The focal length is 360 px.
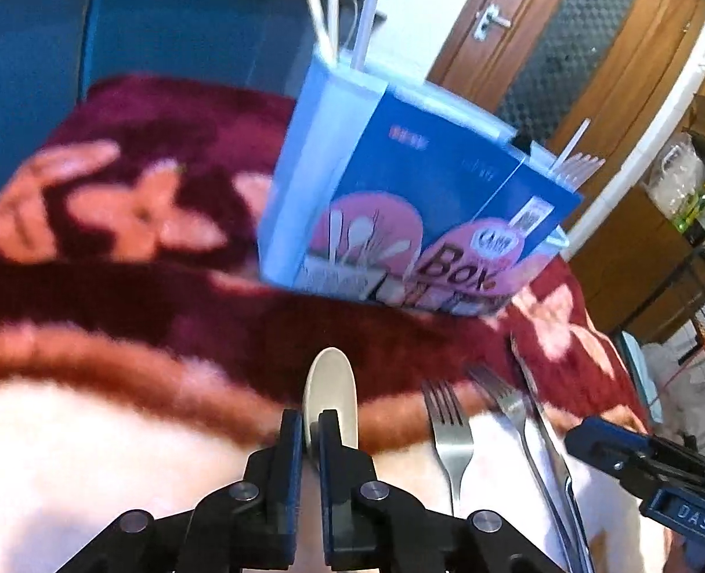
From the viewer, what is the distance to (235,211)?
21.6 cm

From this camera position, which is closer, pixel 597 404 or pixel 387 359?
pixel 387 359

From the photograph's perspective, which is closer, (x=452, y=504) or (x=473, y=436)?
(x=452, y=504)

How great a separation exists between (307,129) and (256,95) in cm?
30.1

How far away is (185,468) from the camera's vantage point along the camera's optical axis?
0.342 feet

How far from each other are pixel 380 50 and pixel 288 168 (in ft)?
4.768

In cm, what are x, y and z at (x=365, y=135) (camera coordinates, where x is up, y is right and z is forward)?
(5.7, 0.6, 12.6)

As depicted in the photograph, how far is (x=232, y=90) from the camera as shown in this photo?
364mm

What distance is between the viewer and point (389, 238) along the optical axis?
0.546 feet

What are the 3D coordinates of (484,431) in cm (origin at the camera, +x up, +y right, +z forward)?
(-7.5, 7.3, 17.2)

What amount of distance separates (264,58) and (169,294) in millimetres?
836

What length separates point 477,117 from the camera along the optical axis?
0.194 metres

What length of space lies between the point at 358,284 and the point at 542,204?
0.349ft

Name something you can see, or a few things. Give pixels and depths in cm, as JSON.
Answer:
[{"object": "spoon", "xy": [331, 389], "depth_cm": 13.0}]

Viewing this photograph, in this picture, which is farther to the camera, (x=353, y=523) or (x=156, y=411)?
(x=156, y=411)

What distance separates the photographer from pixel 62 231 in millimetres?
157

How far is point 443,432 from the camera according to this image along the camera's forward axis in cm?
15.6

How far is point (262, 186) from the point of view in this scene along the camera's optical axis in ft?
0.791
